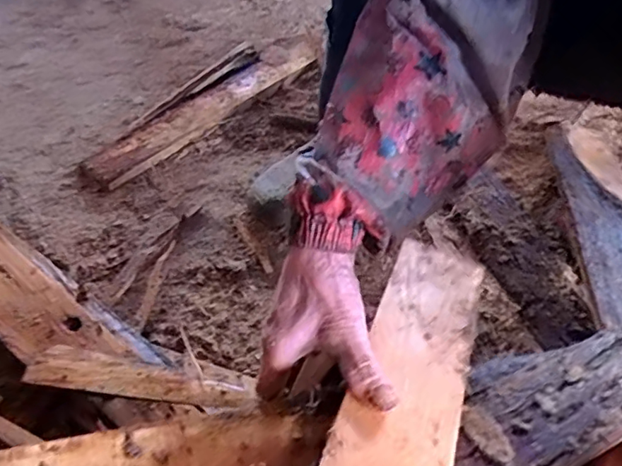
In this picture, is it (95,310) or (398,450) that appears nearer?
(398,450)

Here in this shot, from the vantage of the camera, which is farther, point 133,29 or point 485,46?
point 133,29

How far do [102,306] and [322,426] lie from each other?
295 mm

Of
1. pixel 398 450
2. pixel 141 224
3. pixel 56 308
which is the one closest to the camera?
pixel 398 450

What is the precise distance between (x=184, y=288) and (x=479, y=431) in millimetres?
350

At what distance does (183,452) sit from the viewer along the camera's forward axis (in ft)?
1.11

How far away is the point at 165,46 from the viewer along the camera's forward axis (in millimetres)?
1022

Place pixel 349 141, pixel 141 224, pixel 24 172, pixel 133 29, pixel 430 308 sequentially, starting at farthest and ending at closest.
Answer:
pixel 133 29, pixel 24 172, pixel 141 224, pixel 430 308, pixel 349 141

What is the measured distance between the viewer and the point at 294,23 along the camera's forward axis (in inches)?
42.89

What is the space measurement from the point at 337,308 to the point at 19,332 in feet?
1.07

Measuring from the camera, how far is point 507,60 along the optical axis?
353mm

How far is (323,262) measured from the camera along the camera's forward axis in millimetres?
367

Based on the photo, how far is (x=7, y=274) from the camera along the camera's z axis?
0.54 m

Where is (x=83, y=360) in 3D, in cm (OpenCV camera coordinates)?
(-20.2, 11.3, 46.8)

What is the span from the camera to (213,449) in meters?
0.34

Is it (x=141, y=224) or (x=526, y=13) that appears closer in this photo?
(x=526, y=13)

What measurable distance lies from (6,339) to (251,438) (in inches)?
11.43

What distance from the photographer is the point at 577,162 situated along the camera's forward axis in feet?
2.30

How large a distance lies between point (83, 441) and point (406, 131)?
0.934 ft

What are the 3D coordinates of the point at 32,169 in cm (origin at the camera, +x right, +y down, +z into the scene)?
(-41.5, -9.5, 77.4)

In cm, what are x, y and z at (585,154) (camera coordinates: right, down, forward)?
(35.0, -10.1, 70.9)

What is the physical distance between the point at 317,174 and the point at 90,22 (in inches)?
39.89

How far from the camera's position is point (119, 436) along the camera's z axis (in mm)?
331
